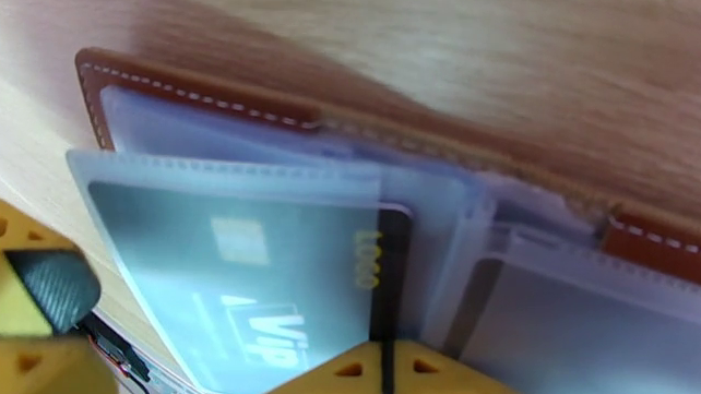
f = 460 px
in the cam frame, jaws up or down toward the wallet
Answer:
Up
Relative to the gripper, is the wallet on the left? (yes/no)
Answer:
No
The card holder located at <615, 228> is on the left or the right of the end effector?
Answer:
Right
